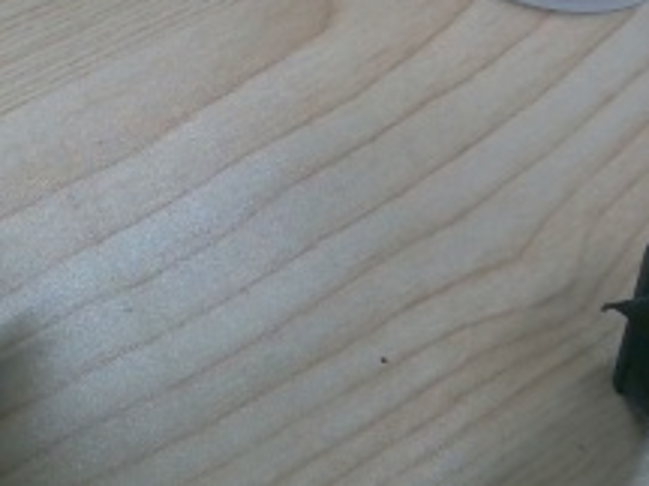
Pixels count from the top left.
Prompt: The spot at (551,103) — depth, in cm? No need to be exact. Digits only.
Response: 12

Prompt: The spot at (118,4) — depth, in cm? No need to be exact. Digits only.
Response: 12

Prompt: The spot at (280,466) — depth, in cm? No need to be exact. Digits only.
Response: 9

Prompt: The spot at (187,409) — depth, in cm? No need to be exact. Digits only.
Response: 9

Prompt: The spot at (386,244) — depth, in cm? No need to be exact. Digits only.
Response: 10

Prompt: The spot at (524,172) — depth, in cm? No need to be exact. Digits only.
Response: 11

